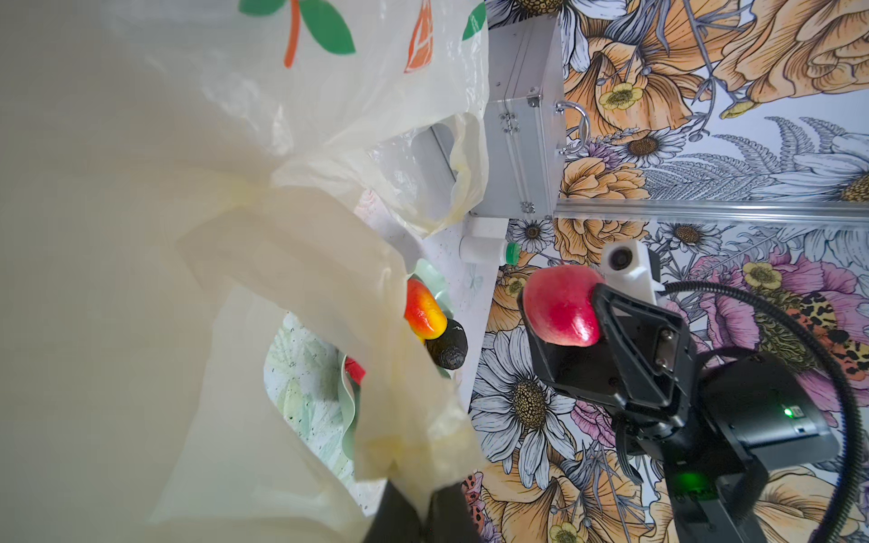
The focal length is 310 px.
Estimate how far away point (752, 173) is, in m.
0.627
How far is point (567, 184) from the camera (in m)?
0.823
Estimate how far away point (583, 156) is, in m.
0.716
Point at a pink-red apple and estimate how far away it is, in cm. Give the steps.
Position in the image: (561, 306)
Opposite edges: (559, 344), (565, 265)
Size in pixels = sqrt((565 - 559)^2 + (344 - 265)^2) = 79 px
Real size: about 5.3 cm
Depth = focal length * real size / size in pixels = 310 * 5.3 / 79 = 20.8 cm
